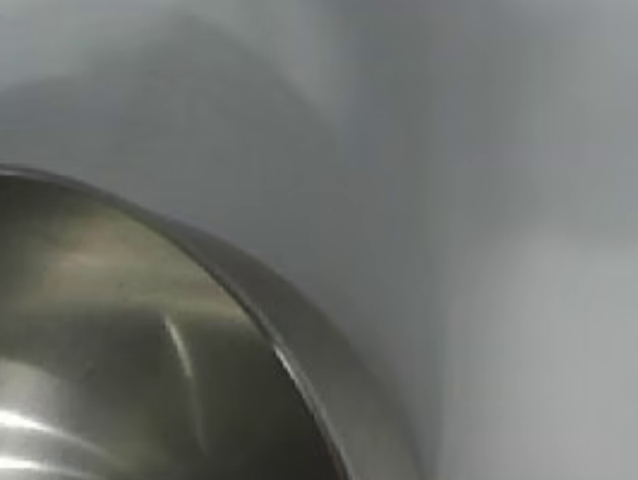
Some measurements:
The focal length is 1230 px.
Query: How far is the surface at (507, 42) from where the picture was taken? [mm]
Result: 299 millimeters
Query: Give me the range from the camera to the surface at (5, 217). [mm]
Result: 290 millimeters
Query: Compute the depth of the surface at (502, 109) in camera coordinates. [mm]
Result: 299 millimeters
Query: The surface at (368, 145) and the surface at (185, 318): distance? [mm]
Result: 67 millimeters
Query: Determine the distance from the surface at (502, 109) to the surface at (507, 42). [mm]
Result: 17 millimeters
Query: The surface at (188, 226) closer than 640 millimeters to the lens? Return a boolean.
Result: true
